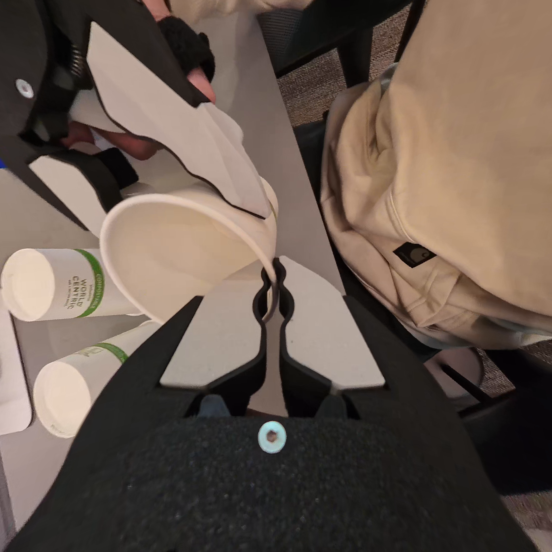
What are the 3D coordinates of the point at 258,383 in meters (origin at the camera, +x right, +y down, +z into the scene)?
(-0.006, 0.035, 0.075)

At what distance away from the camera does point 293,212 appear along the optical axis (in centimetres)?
25.2

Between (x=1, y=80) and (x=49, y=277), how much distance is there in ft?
0.48

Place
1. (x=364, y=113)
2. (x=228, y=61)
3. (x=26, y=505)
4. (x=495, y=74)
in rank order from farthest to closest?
(x=26, y=505)
(x=364, y=113)
(x=228, y=61)
(x=495, y=74)

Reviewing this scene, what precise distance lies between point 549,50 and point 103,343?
419 millimetres

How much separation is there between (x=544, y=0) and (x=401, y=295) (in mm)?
255

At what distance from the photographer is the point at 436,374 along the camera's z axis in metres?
0.84

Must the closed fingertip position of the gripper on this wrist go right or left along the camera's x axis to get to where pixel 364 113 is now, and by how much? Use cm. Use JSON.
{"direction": "right", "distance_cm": 11.6}

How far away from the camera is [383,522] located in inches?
1.51

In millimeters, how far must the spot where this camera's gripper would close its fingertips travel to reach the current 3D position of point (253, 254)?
21

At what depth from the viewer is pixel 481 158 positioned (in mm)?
209

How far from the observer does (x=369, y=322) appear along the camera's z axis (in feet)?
0.27

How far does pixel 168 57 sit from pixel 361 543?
0.458ft

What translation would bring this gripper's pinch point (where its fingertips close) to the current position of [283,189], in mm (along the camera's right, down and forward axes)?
(10, -86, 111)

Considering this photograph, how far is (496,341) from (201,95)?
0.43m

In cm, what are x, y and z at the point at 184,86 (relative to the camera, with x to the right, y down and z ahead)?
(-3.5, -7.2, 8.8)

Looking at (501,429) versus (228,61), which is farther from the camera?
(228,61)

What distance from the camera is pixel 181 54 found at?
100mm

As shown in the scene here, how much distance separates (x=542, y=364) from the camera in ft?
0.97

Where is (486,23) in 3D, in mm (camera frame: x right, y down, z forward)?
(160, -191, 176)

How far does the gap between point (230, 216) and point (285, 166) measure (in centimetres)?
18.0

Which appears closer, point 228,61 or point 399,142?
point 399,142

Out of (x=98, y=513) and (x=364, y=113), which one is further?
(x=364, y=113)

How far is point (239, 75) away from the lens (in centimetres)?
26.5

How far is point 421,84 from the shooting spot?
0.734 ft

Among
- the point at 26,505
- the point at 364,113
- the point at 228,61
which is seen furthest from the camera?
the point at 26,505

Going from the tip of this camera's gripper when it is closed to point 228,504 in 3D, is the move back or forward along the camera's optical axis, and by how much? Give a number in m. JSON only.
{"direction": "back", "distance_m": 0.103}
